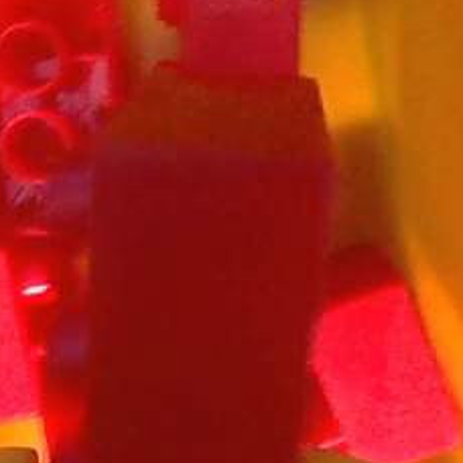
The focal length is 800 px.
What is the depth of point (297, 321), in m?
0.07
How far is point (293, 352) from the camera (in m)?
0.07
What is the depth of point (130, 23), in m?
0.16
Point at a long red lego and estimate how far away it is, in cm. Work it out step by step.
Location: (195, 366)
Edges: (90, 369), (305, 375)
Size in the image = sqrt((305 - 90)**2 + (375 - 369)**2) = 215 px
Physical size ~ 1.9 cm
Depth = focal length * physical size / size in the image = 800 * 1.9 / 215 = 7.1 cm
